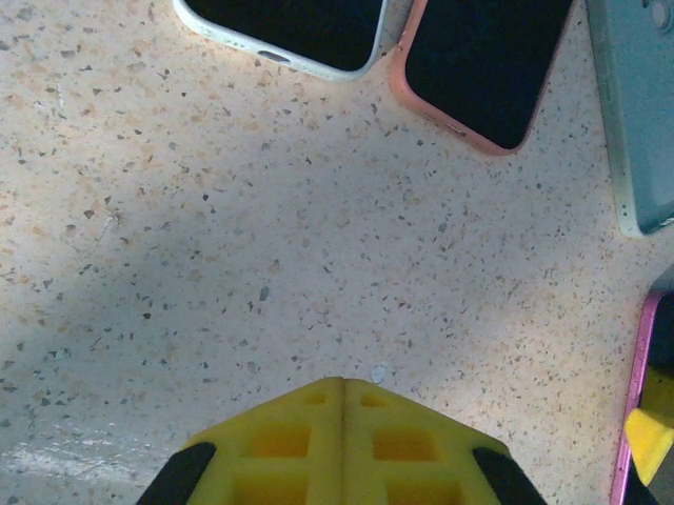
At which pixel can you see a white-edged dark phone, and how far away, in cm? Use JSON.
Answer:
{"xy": [284, 26], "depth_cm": 14.0}

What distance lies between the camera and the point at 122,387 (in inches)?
5.50

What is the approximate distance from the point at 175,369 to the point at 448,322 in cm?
12.0

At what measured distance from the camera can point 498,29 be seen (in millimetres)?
176

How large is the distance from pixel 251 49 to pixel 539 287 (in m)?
0.178

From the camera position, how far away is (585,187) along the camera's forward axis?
0.220 m

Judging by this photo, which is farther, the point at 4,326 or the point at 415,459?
the point at 4,326

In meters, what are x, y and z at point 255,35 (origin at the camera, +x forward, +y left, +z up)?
(0.137, 0.027, 0.073)

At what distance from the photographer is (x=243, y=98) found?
14.7cm

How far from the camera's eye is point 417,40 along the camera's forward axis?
0.527ft

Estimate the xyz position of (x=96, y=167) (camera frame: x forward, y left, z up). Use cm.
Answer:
(13.1, 7.7, 2.7)

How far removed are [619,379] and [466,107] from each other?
198 mm

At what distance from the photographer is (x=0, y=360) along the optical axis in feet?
0.412

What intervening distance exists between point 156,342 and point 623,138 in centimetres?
24.8

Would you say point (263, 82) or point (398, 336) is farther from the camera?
point (398, 336)

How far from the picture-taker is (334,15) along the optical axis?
0.146 m

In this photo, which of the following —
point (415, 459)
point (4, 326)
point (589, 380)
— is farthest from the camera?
point (589, 380)

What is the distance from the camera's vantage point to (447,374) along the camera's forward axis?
195mm
